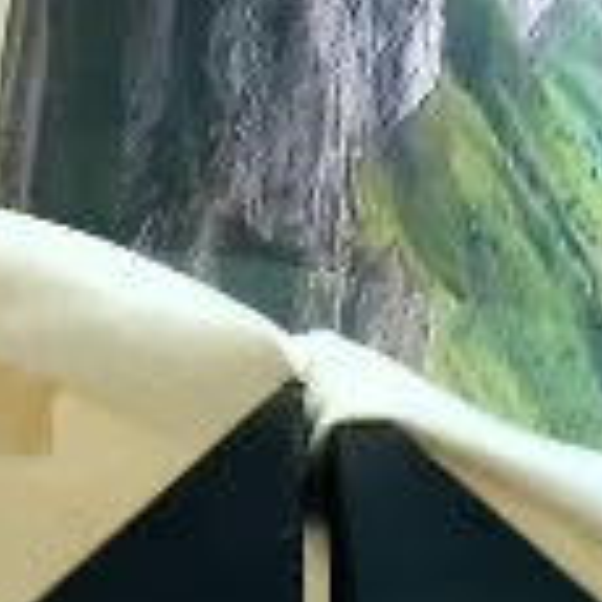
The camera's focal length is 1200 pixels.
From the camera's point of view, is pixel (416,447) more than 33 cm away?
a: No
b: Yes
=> a
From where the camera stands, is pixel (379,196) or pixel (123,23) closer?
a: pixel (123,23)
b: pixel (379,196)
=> b
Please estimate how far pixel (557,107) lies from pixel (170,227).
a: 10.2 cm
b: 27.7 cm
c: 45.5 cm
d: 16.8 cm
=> d
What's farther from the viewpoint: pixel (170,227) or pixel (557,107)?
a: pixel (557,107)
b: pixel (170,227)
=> b
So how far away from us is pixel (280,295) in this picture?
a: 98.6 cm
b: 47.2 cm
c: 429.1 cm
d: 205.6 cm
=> b
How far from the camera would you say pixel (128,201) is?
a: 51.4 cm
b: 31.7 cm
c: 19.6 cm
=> a
